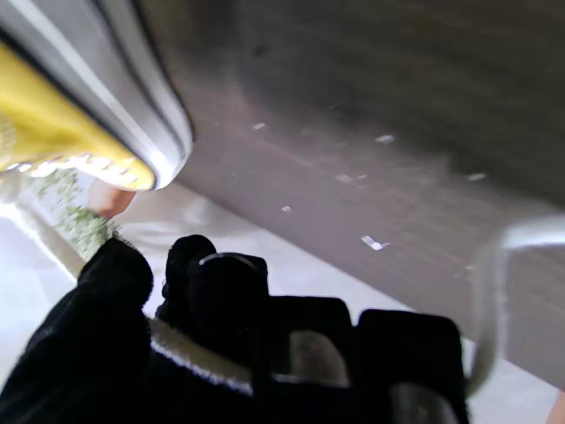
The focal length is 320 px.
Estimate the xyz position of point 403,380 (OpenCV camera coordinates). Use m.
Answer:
(0.022, 0.032, 0.063)

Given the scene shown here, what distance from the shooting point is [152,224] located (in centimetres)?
45.8

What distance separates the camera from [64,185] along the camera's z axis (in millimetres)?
480

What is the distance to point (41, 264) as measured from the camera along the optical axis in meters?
0.455

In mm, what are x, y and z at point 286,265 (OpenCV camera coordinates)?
(3, 69, 417)

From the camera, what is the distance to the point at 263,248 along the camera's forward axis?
1.392 ft

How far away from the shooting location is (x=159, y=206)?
18.20 inches

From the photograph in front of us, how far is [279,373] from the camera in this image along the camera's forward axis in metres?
0.059

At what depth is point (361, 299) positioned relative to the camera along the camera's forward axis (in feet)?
1.293

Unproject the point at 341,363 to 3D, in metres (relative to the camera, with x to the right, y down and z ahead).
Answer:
(0.011, 0.028, 0.061)

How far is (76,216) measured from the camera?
47.1 cm

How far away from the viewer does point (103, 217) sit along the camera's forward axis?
46.9cm
